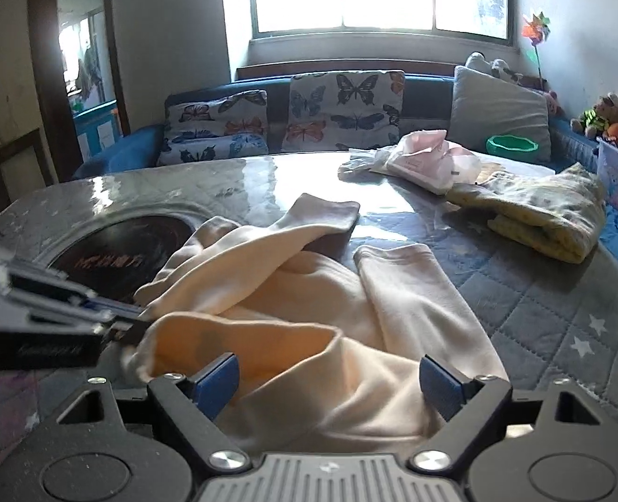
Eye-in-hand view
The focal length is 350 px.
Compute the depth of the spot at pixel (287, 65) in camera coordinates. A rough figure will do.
2.0 meters
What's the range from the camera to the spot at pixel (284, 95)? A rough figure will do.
1.8 meters
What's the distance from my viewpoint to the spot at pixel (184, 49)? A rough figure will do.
1.8 meters
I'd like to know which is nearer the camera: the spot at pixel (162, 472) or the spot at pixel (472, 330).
The spot at pixel (162, 472)
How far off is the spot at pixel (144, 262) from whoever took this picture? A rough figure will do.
0.4 meters
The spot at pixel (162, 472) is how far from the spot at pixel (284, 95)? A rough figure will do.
1.9 meters
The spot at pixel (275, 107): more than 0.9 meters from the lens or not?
Yep
